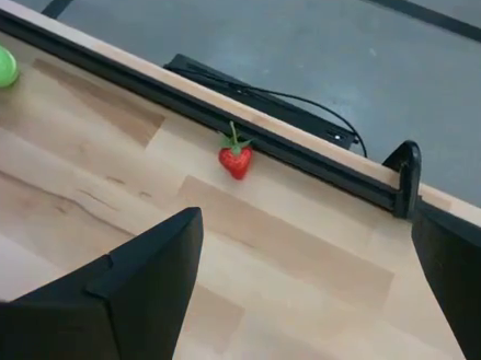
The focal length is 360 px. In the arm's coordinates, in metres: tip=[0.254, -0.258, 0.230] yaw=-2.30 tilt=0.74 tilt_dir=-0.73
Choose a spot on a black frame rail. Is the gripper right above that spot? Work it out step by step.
Black frame rail: pixel (393, 199)
Where the gripper would land: (296, 277)
Error right in the image ≈ 0.093 m
Error up in the image ≈ 0.070 m
Image right, in the arm's axes = (cos(yaw), sin(yaw)) = (cos(-2.30), sin(-2.30)) = (-0.666, -0.746)
Image up, in the arm's axes = (-sin(yaw), cos(yaw)) = (0.746, -0.666)
Move = error right * image right + error up * image up = 0.093 * (-0.666, -0.746) + 0.070 * (0.746, -0.666) = (-0.010, -0.116) m
Target = tip + move = (0.254, -0.258) + (-0.010, -0.116) = (0.244, -0.374) m
Length of the move = sqrt((-0.010)^2 + (-0.116)^2) = 0.116 m
Lined up (within 0.02 m)? 0.116 >= 0.02, so no
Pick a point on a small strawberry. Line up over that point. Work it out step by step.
Small strawberry: pixel (236, 151)
Where the gripper would land: (296, 277)
Error right in the image ≈ -0.059 m
Error up in the image ≈ 0.114 m
Image right, in the arm's axes = (cos(yaw), sin(yaw)) = (cos(-2.30), sin(-2.30)) = (-0.666, -0.746)
Image up, in the arm's axes = (-sin(yaw), cos(yaw)) = (0.746, -0.666)
Move = error right * image right + error up * image up = -0.059 * (-0.666, -0.746) + 0.114 * (0.746, -0.666) = (0.124, -0.032) m
Target = tip + move = (0.254, -0.258) + (0.124, -0.032) = (0.378, -0.290) m
Length of the move = sqrt(0.124^2 + (-0.032)^2) = 0.128 m
Already lined up (within 0.02 m)? 0.128 >= 0.02, so no
